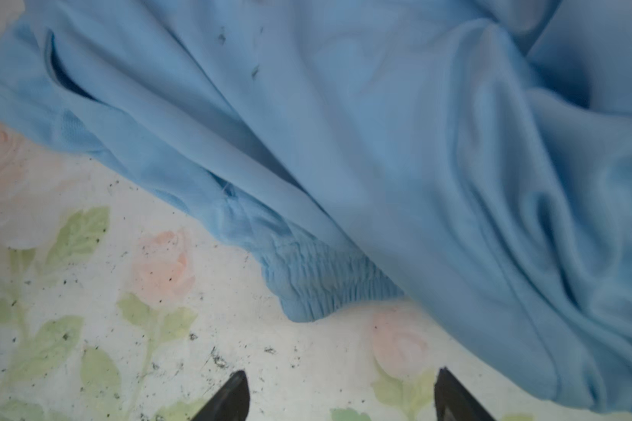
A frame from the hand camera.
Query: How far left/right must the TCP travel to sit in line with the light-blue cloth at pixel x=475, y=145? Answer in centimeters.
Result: Estimate: 5.5cm to the right.
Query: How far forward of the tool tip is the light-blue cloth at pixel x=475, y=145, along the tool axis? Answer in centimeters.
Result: I'd say 4.6cm.
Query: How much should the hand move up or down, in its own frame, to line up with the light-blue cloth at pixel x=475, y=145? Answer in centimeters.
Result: Move 7.2cm up.
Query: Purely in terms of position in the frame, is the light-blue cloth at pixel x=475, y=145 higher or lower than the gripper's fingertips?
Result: In the frame, the light-blue cloth at pixel x=475, y=145 appears higher than the gripper's fingertips.
